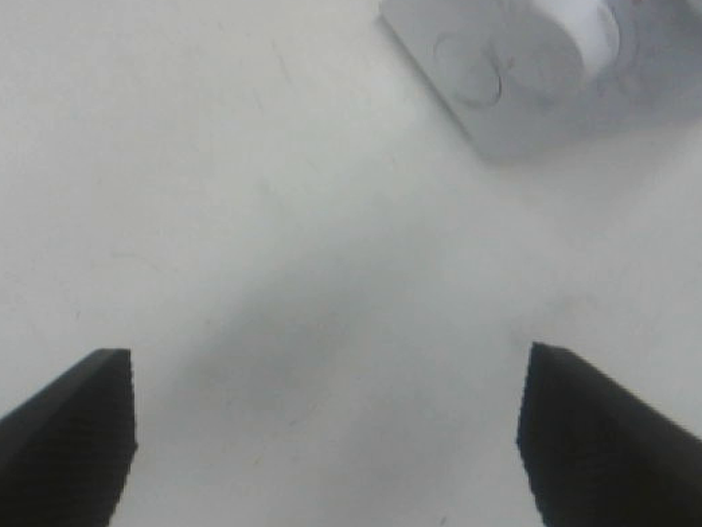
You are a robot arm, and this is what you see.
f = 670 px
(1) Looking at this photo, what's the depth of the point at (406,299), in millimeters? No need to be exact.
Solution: around 325 millimetres
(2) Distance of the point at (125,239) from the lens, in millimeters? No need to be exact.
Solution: around 278 millimetres
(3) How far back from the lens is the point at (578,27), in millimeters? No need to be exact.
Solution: around 206 millimetres
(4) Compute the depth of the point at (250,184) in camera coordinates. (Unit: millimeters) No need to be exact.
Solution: around 296 millimetres
